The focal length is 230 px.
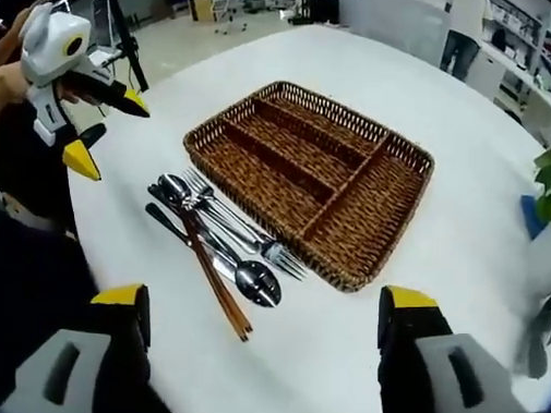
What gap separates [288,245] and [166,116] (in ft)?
1.407

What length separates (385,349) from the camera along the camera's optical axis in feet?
0.253

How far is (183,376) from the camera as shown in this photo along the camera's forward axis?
0.682ft

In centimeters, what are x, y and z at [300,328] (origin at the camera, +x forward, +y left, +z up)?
(24.4, -3.1, -14.4)

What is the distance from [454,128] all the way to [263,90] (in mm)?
479

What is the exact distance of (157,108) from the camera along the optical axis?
0.503 meters

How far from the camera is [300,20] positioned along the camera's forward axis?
9.968 ft

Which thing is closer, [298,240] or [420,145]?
[298,240]

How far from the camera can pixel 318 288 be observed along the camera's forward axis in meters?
0.269

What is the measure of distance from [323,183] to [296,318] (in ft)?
0.567

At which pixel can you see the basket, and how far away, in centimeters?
(309,178), 31.0 centimeters

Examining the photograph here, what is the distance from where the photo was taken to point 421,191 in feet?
0.892

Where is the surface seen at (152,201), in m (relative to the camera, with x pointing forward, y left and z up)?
(0.350, 0.207, 0.006)

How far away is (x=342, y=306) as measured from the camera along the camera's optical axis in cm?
25.4

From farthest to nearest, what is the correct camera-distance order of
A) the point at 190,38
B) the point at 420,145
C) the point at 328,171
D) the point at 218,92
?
the point at 190,38
the point at 218,92
the point at 420,145
the point at 328,171

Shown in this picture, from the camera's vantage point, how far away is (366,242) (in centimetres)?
29.0

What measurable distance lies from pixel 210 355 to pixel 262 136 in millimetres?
359

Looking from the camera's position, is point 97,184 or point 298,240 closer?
point 298,240
